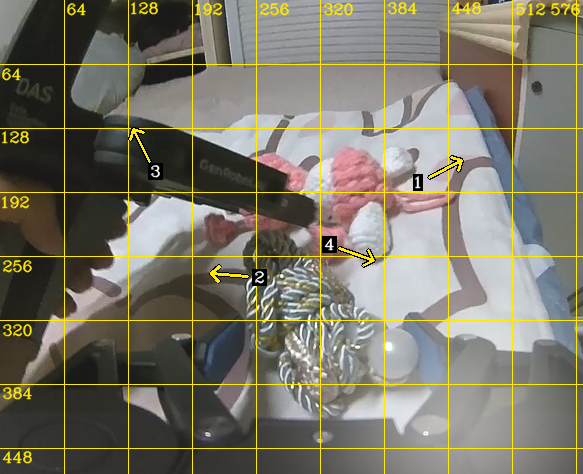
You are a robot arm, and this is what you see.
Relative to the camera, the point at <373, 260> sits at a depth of 0.199 m.
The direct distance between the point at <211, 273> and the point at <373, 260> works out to 0.101 m.
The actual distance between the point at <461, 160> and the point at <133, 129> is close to 0.206 m.
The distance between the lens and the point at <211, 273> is 0.228 m.
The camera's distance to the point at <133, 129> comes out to 0.116 m.
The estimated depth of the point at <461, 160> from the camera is 0.230 m.
